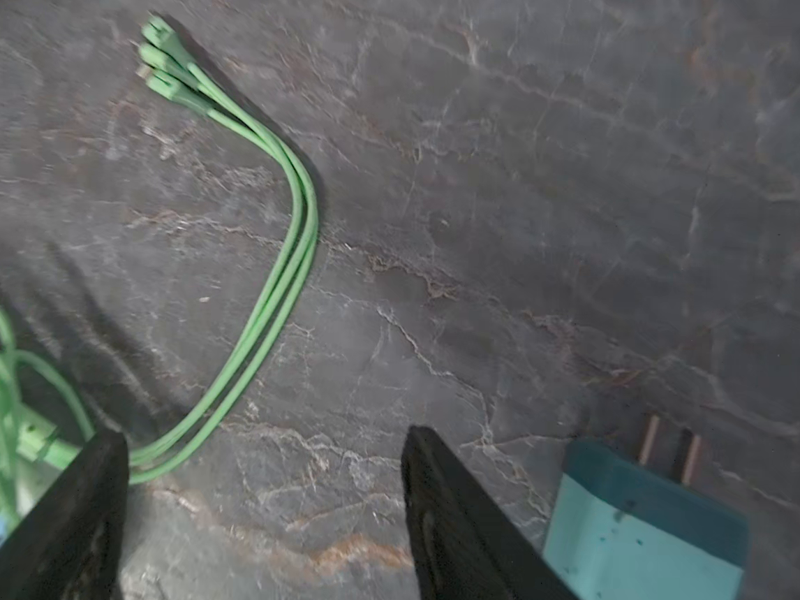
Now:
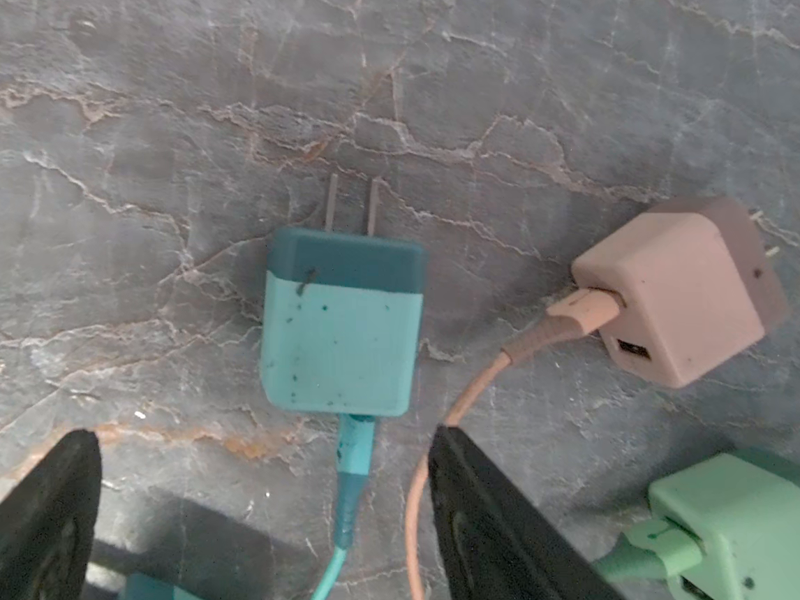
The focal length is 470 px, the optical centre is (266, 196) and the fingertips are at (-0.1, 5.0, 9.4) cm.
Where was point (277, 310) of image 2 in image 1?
[591, 525]
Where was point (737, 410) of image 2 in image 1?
out of view
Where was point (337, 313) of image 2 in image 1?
[651, 553]
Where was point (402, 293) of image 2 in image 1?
[723, 561]
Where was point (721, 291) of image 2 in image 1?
out of view
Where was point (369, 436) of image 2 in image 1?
out of view
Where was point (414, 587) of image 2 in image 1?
out of view
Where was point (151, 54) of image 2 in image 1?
[489, 257]
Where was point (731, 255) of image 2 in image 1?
out of view
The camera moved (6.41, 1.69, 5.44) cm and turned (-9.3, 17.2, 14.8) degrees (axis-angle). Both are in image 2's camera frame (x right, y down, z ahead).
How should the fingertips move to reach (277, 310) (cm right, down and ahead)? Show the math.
In image 1: (591, 525)
Lens distortion: small
Corrected for the turn = (591, 525) rotated by (9.3, -17.2, -14.8) degrees = (446, 329)
Shift in x = 446 - 277 = 169 px
Pixels from centre = 446 - 266 = 180 px
Depth = (focal length · move right - pixels from centre · move ahead) / shift = (470 · 6.41 - 180 · 5.44) / 169 = (3012.7 - 979.2) / 169 = 2033.5 / 169 = 12.0 cm
Right of the camera ≈ 0.3 cm
Down from the camera ≈ 2.7 cm
From the fingertips = (right, down, depth) - fingertips = (0.3, 2.7, 12.0) - (-0.1, 5.0, 9.4) = (0.4, -2.3, 2.6) cm
Between the fingers? no
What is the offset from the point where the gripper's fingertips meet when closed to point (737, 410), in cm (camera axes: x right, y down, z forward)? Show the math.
In image 1: out of view, so can't triangulate
Estimated depth ≈ 17.1 cm
Right of the camera ≈ 17.2 cm
Down from the camera ≈ 7.3 cm
From the fingertips = (right, down, depth) - fingertips = (17.2, 7.3, 17.1) - (-0.1, 5.0, 9.4) = (17.3, 2.3, 7.7) cm
Between the fingers? no
